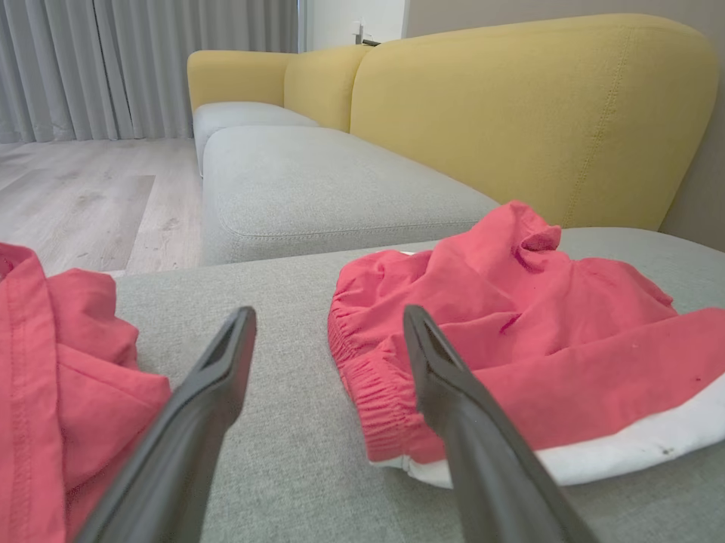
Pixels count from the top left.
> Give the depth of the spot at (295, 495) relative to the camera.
15.2cm.
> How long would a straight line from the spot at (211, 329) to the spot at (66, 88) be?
352.5cm.
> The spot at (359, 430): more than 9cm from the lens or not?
Yes.
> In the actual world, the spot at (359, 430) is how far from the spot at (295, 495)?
4.5cm.
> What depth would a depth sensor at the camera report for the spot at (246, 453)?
16.5cm.
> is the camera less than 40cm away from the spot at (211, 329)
Yes.
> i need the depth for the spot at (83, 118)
274.6cm.
